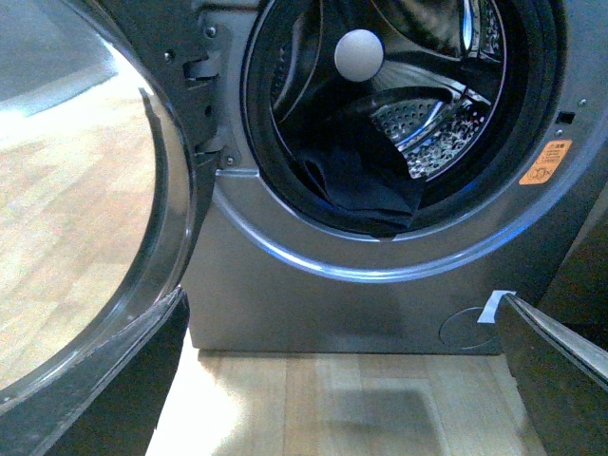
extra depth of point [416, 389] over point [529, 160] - 17.5 centimeters
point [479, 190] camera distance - 53.6 centimeters
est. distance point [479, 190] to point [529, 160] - 7.3 centimeters
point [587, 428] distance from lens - 7.2 centimeters
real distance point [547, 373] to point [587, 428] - 1.2 centimeters
